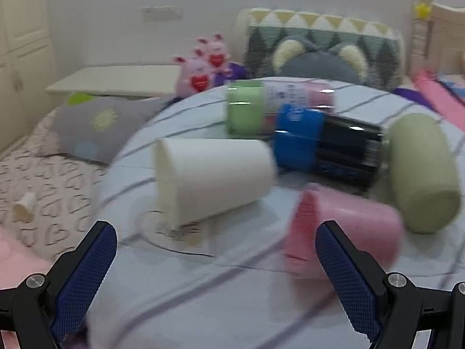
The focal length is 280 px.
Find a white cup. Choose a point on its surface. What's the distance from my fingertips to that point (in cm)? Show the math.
Where the fingertips would meet: at (213, 219), depth ≈ 13.1 cm
White cup: at (211, 180), depth ≈ 19.4 cm
Ahead = object depth − fingertip depth = 19.4 − 13.1 = 6.3 cm
Right of the fingertips ≈ -0.1 cm
Down from the fingertips ≈ -1.1 cm
Total distance = √(ahead² + right² + down²) = √(6.3² + (-0.1)² + (-1.1)²) = 6.4 cm
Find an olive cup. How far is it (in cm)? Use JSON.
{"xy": [422, 171], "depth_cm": 18.3}
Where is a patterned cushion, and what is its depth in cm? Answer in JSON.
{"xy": [322, 47], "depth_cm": 96.4}
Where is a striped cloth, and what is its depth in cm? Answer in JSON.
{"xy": [242, 305], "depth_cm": 15.8}
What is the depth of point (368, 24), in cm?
96.4
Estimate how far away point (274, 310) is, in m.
0.152
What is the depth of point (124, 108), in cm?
106.7
